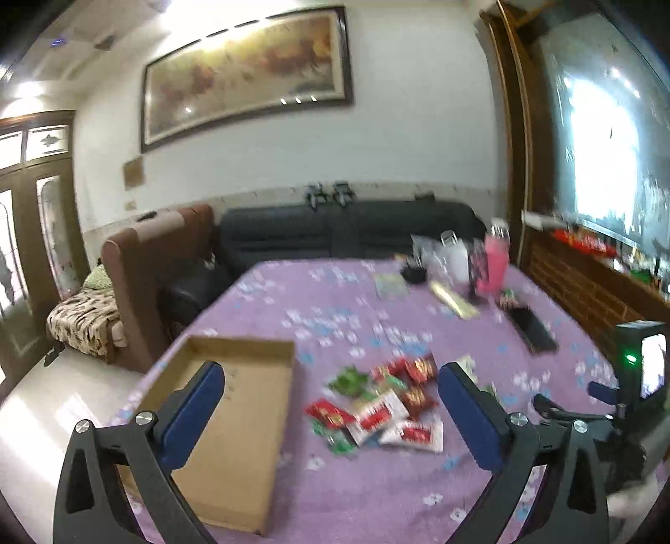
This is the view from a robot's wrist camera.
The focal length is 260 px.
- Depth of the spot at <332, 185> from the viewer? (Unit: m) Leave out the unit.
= 1.694
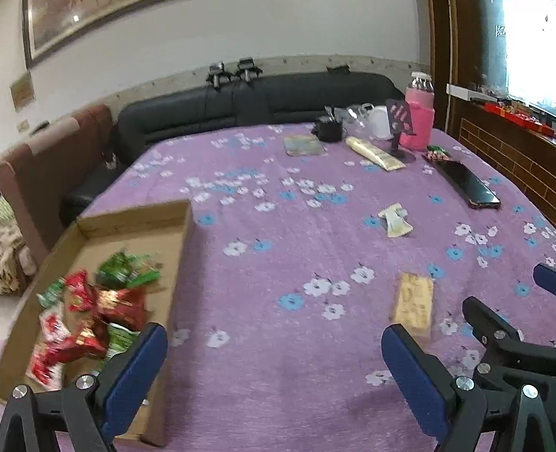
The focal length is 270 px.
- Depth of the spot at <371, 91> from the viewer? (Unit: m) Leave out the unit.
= 1.424
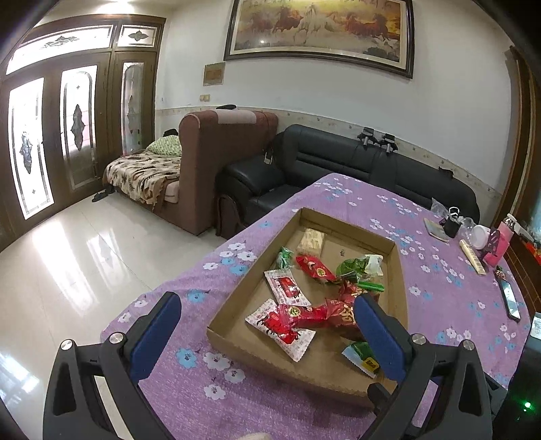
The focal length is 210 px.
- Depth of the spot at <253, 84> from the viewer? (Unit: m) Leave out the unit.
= 1.719
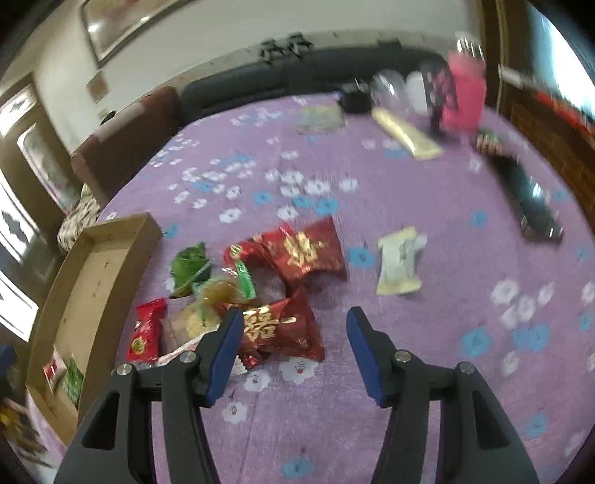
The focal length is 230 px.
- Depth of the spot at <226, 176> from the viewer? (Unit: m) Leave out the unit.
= 0.304
